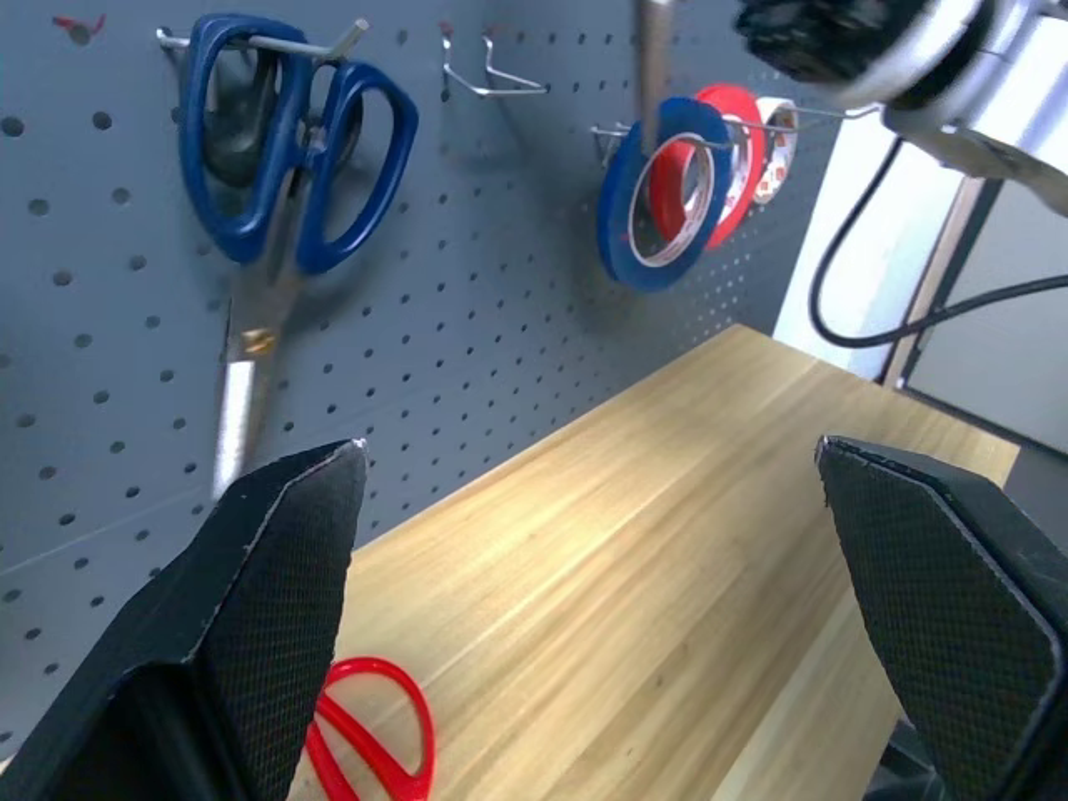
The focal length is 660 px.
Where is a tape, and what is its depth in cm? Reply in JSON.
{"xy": [688, 120], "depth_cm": 38.6}
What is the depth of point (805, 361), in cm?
67.5
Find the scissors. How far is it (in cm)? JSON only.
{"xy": [302, 149], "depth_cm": 22.4}
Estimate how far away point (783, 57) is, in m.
0.241
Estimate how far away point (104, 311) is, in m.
0.231
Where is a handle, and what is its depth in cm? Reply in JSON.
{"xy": [354, 79], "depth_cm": 22.3}
